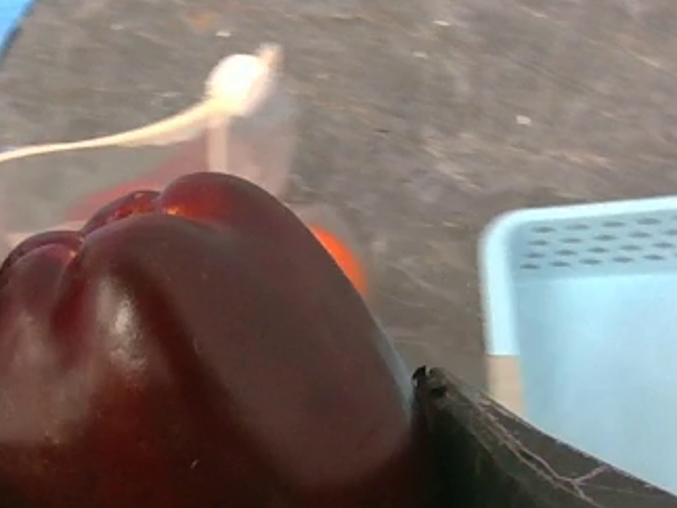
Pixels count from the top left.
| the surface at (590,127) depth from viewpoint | 48 cm |
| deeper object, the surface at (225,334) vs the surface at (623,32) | the surface at (623,32) |
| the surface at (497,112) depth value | 49 cm |
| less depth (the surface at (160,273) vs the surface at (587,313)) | the surface at (160,273) |
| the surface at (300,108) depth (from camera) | 50 cm |
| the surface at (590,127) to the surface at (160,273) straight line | 42 cm |
